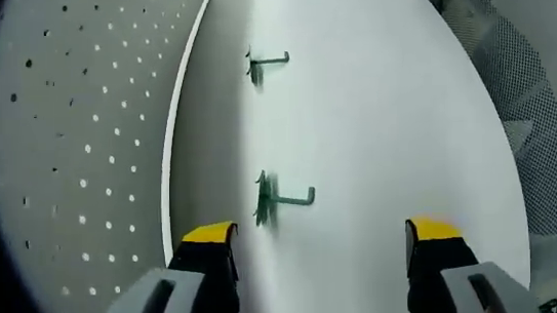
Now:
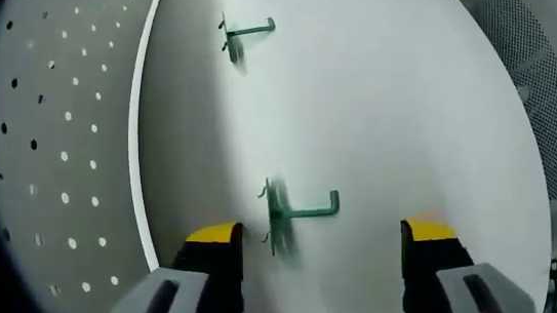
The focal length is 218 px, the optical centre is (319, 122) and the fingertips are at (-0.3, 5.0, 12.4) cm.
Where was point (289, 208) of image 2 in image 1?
[277, 195]
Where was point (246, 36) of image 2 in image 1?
[266, 65]
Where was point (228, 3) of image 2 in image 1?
[256, 34]
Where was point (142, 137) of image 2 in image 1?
[175, 148]
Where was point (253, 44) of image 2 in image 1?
[271, 72]
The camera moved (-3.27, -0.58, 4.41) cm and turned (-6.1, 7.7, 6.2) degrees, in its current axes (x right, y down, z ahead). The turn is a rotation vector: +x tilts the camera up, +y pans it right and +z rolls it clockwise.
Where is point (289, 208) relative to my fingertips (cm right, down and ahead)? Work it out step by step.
Match in image 1: (277, 195)
Lens distortion: small
Without the rotation = (277, 195) rotated by (6.1, -7.7, -6.2) degrees = (255, 178)
Disparity in x = 255 - 289 = -34 px
Pixels from centre = 255 - 319 = -64 px
Depth = (focal length × move right - pixels from centre × move ahead) / disparity = (218 × (-3.27) - (-64) × 4.41) / (-34) = (-712.86 - (-282.24)) / (-34) = -430.62 / (-34) = 12.7 cm
Right of the camera ≈ -1.9 cm
Down from the camera ≈ 5.4 cm
Offset = (right, down, depth) - fingertips = (-1.9, 5.4, 12.7) - (-0.3, 5.0, 12.4) = (-1.6, 0.4, 0.3) cm
If I closed now, would that point be between the fingertips? yes
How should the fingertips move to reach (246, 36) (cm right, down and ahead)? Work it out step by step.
Match in image 1: (266, 65)
Lens distortion: too large to triangulate
Depth by eye ≈ 16.3 cm
Right of the camera ≈ -6.1 cm
Down from the camera ≈ -7.1 cm
Offset = (right, down, depth) - fingertips = (-6.1, -7.1, 16.3) - (-0.3, 5.0, 12.4) = (-5.8, -12.1, 3.9) cm
If I closed now, would that point be between the fingertips? no
